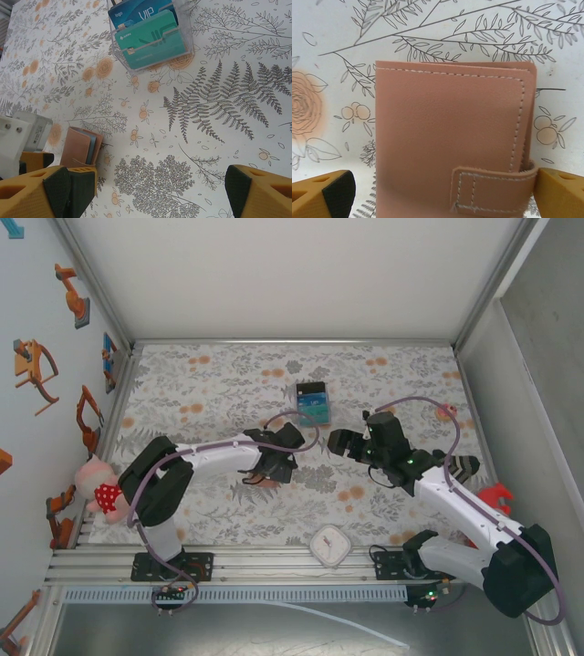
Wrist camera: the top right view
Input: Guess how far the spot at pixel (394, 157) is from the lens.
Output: 8.9 cm.
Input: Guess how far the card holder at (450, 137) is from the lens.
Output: 8.0 cm.
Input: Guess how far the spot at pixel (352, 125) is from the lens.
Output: 11.9 cm.
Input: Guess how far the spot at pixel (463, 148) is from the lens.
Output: 8.0 cm.
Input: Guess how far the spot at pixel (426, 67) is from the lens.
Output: 7.7 cm.
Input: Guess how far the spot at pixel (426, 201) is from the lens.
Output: 9.0 cm.
